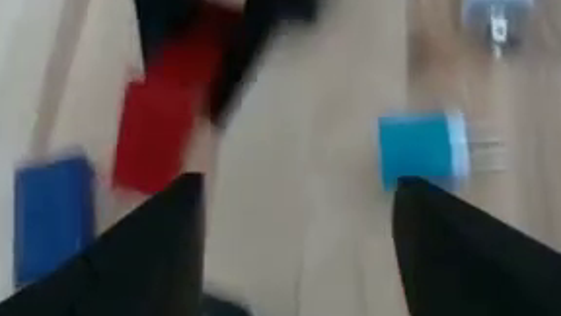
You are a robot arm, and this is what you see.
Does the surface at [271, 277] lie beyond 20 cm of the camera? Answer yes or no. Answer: Yes
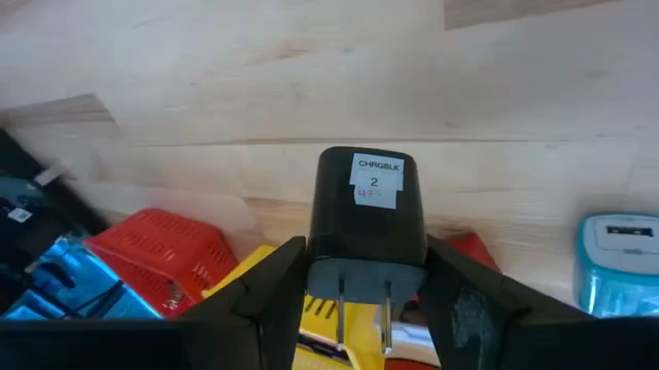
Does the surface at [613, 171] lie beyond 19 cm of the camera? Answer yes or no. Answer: No
